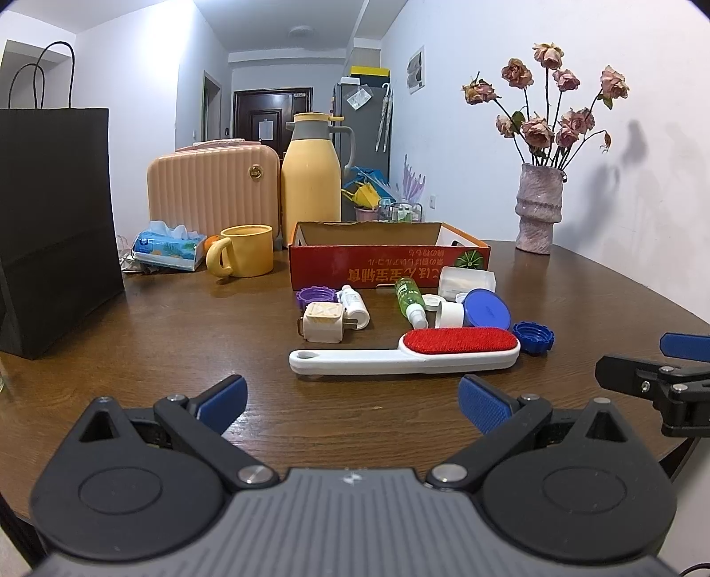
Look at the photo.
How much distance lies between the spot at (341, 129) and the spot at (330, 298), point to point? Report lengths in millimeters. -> 465
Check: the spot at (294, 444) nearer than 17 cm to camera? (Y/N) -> N.
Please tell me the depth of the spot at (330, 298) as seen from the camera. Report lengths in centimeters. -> 42.9
